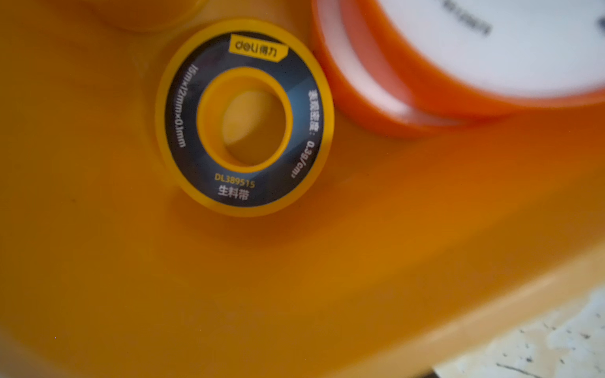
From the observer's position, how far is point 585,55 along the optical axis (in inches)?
1.72

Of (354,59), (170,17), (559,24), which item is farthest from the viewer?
(170,17)

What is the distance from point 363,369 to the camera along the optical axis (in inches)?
1.46

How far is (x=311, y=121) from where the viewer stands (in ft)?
0.258

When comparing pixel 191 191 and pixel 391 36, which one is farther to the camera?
pixel 191 191

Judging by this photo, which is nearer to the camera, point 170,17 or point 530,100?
point 530,100

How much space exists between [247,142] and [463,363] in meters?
0.115

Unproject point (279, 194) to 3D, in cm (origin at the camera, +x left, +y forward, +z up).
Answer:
(0.7, 7.9, -0.1)

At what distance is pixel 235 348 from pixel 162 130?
0.061m

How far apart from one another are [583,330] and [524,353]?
23 mm

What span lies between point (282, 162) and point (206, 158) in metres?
0.023

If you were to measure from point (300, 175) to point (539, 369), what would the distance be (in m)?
0.119

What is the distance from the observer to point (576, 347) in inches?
4.19

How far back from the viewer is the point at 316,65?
7.7 cm

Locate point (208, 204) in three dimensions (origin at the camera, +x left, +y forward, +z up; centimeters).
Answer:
(2.8, 7.7, -0.4)

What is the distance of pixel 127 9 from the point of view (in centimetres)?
7.7

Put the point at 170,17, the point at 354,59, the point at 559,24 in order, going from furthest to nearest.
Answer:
the point at 170,17, the point at 354,59, the point at 559,24

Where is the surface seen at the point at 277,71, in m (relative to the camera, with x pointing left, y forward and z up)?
(0.007, 0.077, 0.032)

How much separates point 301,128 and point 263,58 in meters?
0.022

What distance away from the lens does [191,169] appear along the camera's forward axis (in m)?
0.077

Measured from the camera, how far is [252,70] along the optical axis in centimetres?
7.7

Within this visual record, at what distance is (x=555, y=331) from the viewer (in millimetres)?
106

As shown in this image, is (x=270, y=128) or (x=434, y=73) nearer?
(x=434, y=73)
